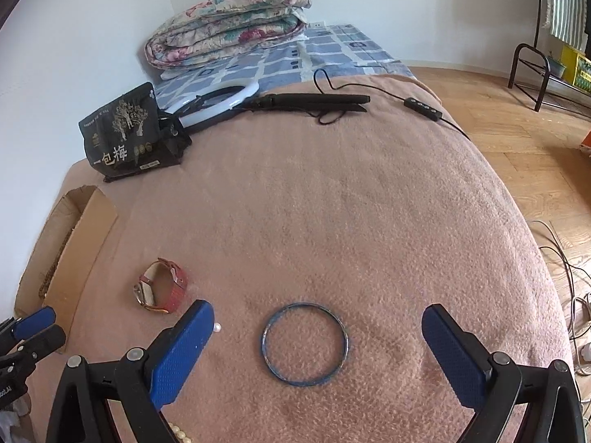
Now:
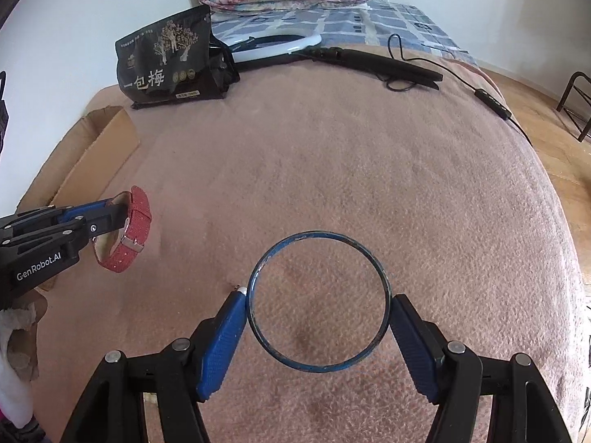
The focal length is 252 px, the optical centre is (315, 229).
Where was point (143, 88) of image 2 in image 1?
[110, 163]
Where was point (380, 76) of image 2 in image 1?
[312, 113]
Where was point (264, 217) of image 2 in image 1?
[224, 265]
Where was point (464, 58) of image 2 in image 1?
[397, 68]
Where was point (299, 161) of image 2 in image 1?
[246, 212]
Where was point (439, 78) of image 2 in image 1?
[367, 100]
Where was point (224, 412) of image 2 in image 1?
[218, 423]
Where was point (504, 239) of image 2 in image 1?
[437, 238]
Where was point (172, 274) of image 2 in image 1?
[162, 323]
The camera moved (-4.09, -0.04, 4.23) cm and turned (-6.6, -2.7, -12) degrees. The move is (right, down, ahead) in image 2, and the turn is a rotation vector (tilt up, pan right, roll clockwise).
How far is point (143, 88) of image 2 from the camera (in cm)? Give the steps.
In image 1: (110, 163)
Lens distortion: too large to triangulate
Depth by eye ~ 30.7 cm
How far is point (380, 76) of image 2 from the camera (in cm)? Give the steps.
In image 1: (312, 113)
Lens distortion: too large to triangulate
Depth by eye ~ 32.4 cm
